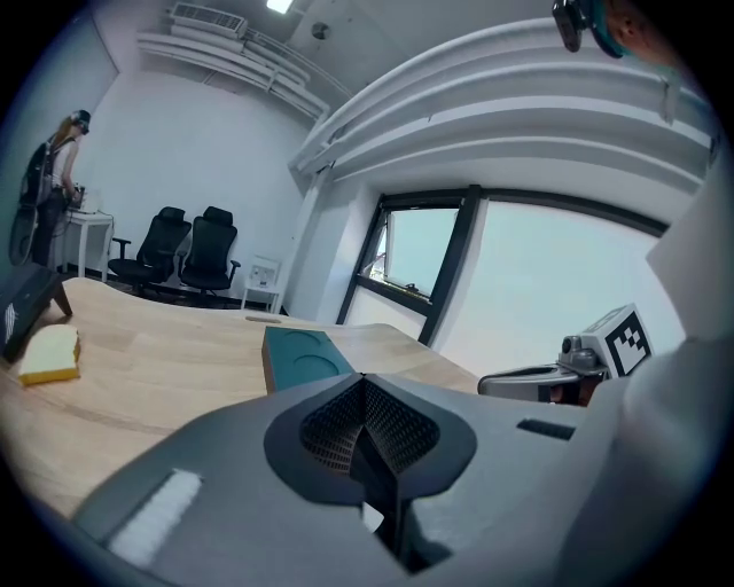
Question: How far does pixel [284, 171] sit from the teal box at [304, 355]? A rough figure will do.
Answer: 2.51 meters

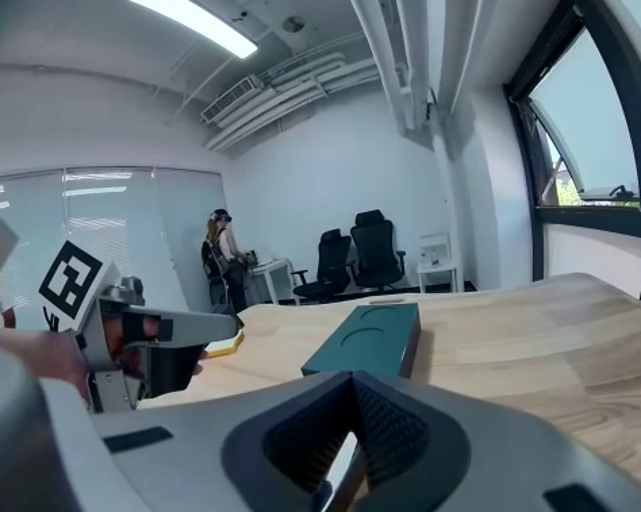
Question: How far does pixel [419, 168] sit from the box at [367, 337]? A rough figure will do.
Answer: 2.40 meters

